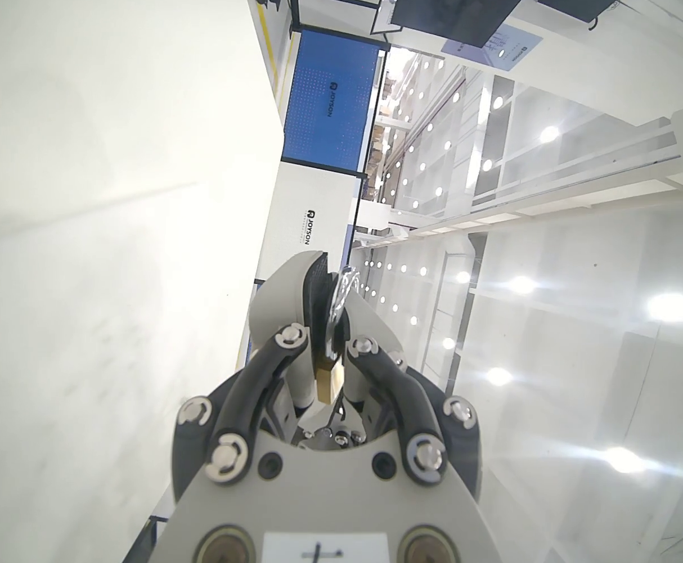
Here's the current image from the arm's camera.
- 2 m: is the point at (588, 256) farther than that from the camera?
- Yes
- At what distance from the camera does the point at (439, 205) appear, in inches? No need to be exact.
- Approx. 265 in
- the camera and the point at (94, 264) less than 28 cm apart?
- Yes
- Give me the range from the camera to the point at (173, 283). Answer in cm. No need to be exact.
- Approx. 25 cm
